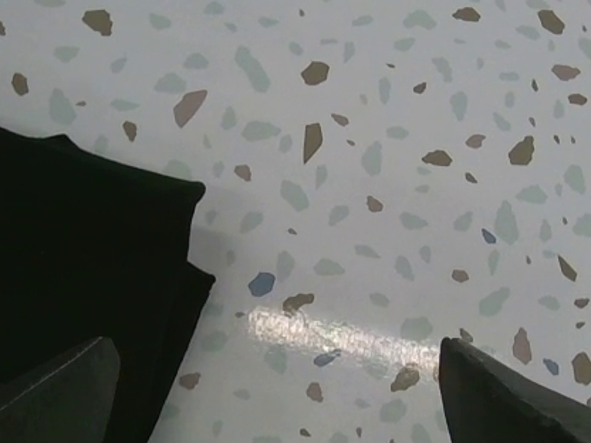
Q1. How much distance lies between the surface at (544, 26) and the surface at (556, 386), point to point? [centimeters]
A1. 23.9 cm

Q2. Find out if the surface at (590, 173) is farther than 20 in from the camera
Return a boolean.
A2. False

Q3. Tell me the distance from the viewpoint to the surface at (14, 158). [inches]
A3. 9.3 in

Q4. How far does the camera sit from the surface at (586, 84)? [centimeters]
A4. 37.2 cm

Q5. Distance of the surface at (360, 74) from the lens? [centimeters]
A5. 34.8 cm

